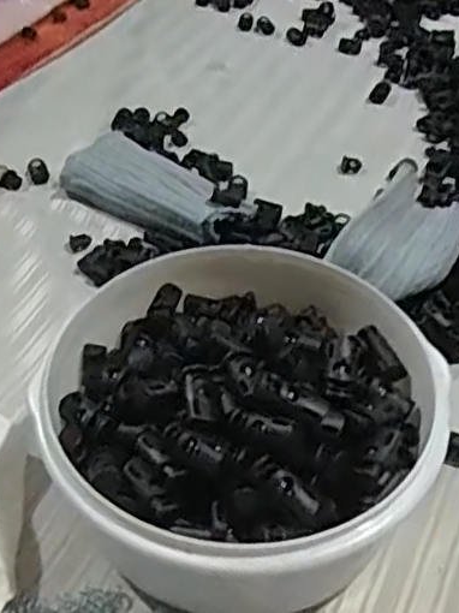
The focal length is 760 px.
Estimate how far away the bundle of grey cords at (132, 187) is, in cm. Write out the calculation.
Edges: (71, 154), (215, 215)
Real size ≈ 10.5 cm
Size in the image = √((215 - 71)² + (215 - 154)²) = 156 px
Distance = focal length × real size / size in the image = 760 × 10.5 / 156 = 51.2 cm
